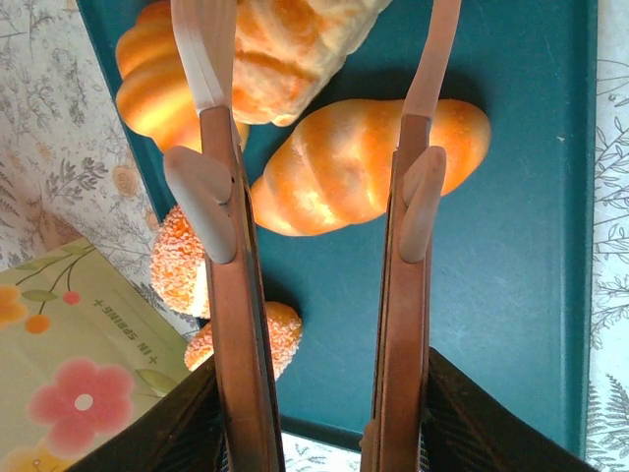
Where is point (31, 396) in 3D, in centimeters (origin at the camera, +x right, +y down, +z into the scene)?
(-20.3, 11.2, 27.1)

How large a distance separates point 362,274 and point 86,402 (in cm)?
23.3

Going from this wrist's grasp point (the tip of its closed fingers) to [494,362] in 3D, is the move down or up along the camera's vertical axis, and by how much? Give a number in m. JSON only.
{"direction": "down", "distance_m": 0.039}

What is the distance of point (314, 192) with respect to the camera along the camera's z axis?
0.183 metres

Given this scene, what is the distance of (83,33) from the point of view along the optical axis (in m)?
0.267

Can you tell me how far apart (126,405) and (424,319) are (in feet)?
1.012

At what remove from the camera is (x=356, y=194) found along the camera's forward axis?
0.575 ft

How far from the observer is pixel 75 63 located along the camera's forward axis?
0.283 meters

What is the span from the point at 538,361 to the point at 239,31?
0.730 feet

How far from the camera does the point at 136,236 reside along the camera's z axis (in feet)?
1.101

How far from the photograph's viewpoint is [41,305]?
12.16 inches

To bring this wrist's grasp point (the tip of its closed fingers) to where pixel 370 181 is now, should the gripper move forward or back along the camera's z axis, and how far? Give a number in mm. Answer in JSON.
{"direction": "forward", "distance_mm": 75}

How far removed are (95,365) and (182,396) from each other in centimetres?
29.2

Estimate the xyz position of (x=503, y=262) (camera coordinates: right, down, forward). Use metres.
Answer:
(0.096, 0.011, 0.194)

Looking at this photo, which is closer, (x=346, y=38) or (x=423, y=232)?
(x=423, y=232)

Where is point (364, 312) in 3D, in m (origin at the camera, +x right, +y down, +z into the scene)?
(0.031, 0.046, 0.246)

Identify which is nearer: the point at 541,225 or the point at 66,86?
the point at 541,225

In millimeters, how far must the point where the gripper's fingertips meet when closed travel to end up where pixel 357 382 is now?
194

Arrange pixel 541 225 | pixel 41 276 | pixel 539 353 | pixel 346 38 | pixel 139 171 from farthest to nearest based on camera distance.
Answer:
1. pixel 41 276
2. pixel 139 171
3. pixel 539 353
4. pixel 541 225
5. pixel 346 38

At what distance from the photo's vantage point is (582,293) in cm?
18.2

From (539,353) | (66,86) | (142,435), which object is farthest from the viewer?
(66,86)

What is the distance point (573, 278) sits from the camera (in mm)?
183

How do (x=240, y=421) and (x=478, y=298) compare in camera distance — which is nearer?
(x=240, y=421)

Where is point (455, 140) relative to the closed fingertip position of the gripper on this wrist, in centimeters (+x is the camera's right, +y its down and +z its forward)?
(5.5, -7.3, 6.0)

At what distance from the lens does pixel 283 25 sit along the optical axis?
149 mm

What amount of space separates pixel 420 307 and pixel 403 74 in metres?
0.138

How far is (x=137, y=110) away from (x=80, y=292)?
208mm
